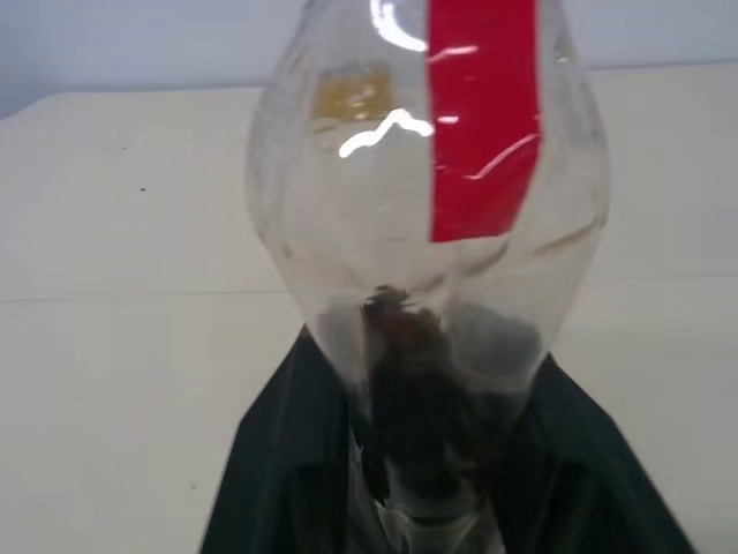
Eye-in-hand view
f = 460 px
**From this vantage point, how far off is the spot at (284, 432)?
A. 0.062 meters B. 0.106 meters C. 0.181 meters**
A

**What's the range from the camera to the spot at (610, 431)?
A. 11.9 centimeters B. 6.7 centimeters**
B

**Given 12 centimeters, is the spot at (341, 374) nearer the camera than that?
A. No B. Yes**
B

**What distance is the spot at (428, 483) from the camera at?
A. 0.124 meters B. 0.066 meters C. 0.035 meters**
B

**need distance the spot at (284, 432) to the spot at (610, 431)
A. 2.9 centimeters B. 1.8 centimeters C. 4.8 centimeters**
C

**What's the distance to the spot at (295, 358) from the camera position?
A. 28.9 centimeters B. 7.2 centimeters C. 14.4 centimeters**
B

